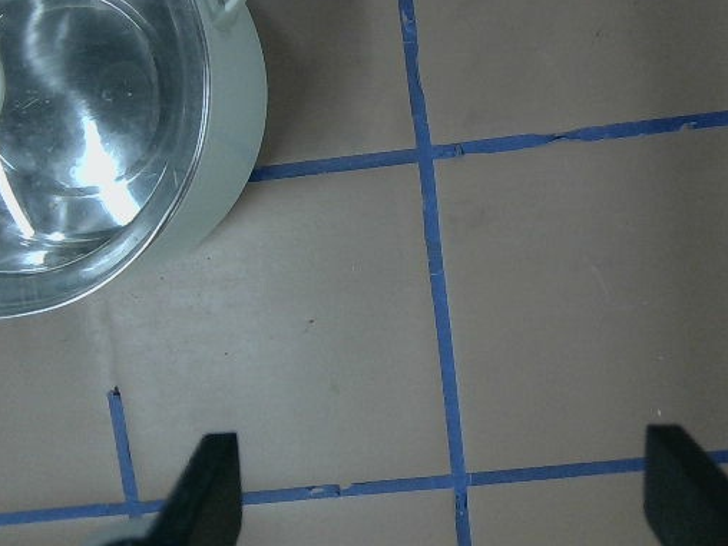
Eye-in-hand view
**Which direction and how far sideways to align the fingertips with the pot seen at <96, 86>?**
19.6 centimeters left

**Which vertical adjustment, up or down in the camera picture, aims the jaws straight at the pot seen at <96, 86>?**
Up

**What distance along the pointing axis separates the jaws from the pot seen at <96, 86>?**
About 27.0 centimeters

